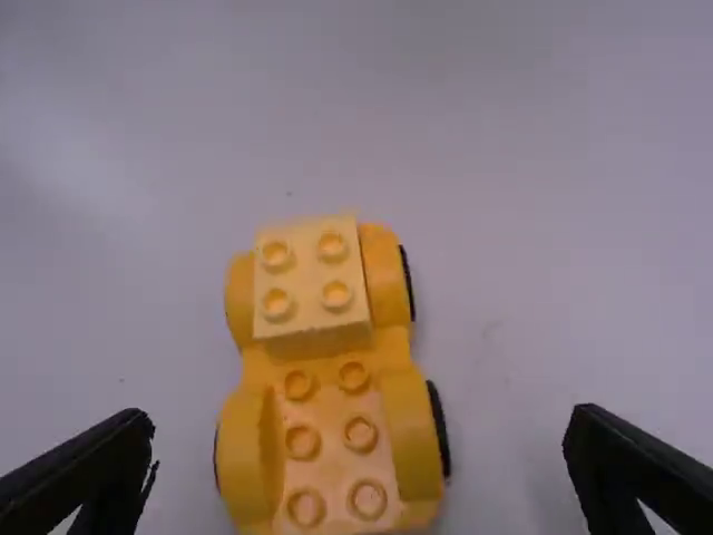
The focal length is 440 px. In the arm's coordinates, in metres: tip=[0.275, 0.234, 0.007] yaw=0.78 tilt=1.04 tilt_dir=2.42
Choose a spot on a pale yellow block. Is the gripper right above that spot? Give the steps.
Pale yellow block: at (312, 279)
Spot straight below the gripper: (370, 453)
Error right in the image ≈ -0.014 m
Error up in the image ≈ 0.044 m
Image right, in the arm's axes = (cos(yaw), sin(yaw)) = (cos(0.78), sin(0.78)) = (0.711, 0.703)
Image up, in the arm's axes = (-sin(yaw), cos(yaw)) = (-0.703, 0.711)
Move = error right · image right + error up · image up = -0.014 · (0.711, 0.703) + 0.044 · (-0.703, 0.711) = (-0.041, 0.021) m
Target = tip + move = (0.275, 0.234) + (-0.041, 0.021) = (0.234, 0.255) m
Length of the move = √((-0.041)² + 0.021²) = 0.046 m
Lined up (within 0.02 m)? 0.046 ≥ 0.02, so no
